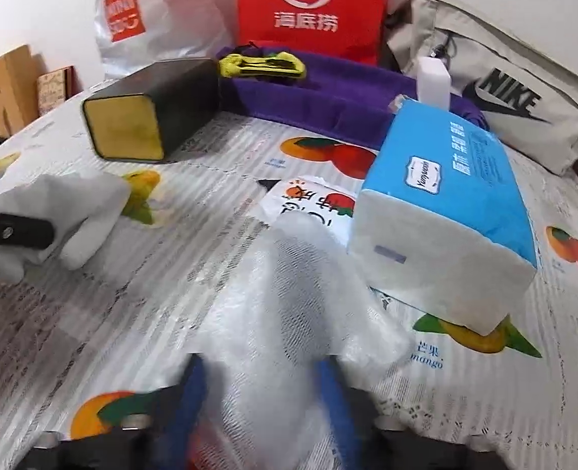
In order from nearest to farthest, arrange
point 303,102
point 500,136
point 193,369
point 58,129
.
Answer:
point 193,369 < point 303,102 < point 58,129 < point 500,136

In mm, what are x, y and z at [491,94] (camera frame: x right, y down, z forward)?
(276, -202, 328)

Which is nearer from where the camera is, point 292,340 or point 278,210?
point 292,340

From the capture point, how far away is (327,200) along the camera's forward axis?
0.641 ft

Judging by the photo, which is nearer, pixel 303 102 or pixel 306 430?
pixel 306 430

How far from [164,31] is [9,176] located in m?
0.311

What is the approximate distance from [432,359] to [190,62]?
11.96 inches

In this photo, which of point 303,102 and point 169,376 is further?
point 303,102

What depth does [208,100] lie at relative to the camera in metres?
0.275

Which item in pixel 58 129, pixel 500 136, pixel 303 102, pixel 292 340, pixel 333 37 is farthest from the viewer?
pixel 333 37

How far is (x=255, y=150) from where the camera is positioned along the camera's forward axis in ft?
0.816

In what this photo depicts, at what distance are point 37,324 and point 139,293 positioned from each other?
0.207 ft

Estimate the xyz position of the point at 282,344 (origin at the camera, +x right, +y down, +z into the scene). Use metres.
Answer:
(-0.002, 0.043, 0.119)

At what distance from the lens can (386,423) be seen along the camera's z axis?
2.82 inches

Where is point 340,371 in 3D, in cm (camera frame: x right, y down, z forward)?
(1.9, 4.7, 10.1)

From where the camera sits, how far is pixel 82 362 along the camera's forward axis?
0.358 feet

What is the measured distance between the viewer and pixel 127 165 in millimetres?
233

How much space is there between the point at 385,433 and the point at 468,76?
1.447 ft

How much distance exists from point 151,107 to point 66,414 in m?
0.200

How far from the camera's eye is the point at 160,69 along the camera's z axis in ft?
0.799

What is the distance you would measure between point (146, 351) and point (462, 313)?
150mm

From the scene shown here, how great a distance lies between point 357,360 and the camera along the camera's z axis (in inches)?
4.80

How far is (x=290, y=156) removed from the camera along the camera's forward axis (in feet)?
0.807
